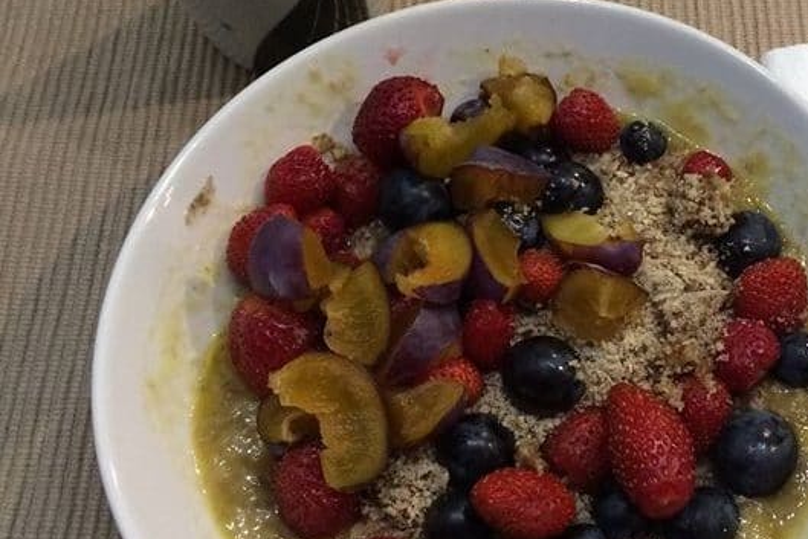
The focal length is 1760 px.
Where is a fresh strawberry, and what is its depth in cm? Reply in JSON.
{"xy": [649, 451], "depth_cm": 40.0}
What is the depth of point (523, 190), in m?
0.44
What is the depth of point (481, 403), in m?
0.42
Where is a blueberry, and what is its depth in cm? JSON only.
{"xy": [755, 452], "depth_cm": 41.1}
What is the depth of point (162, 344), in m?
0.44
